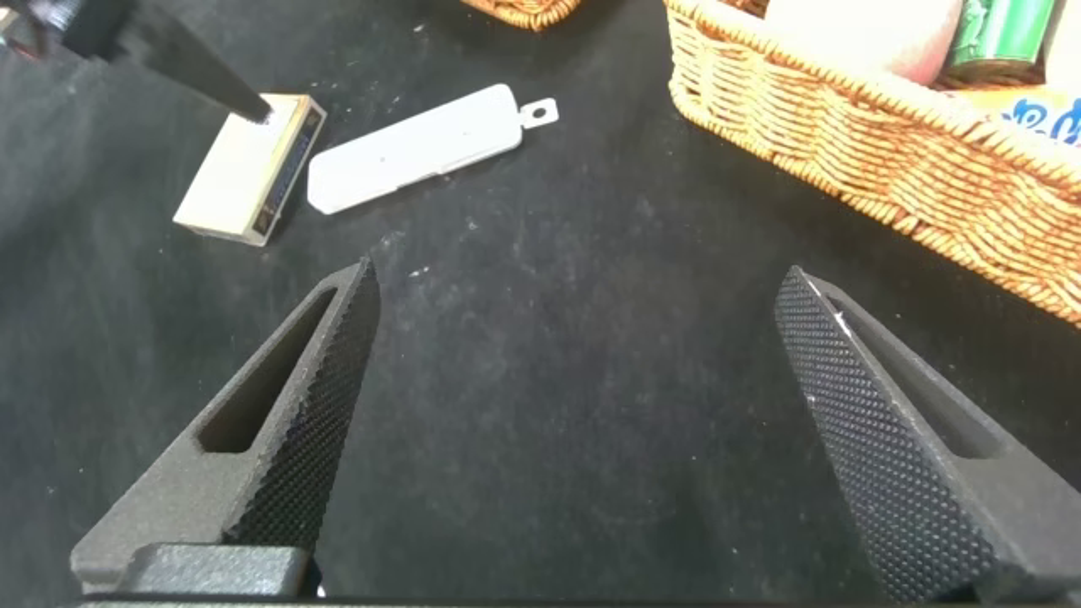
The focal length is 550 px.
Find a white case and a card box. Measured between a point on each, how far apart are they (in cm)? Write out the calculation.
White case: pixel (414, 151), depth: about 29.8 cm
Card box: pixel (245, 169), depth: about 32.8 cm
Gap in the image plane: about 10.9 cm
Depth gap = 32.8 - 29.8 = 3.0 cm
Straight-line distance = sqrt(gap in the image plane^2 + depth gap^2) = sqrt(10.9^2 + 3.0^2) = 11.3 cm
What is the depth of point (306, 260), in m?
0.307
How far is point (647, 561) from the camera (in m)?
0.197
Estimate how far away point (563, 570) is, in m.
0.204
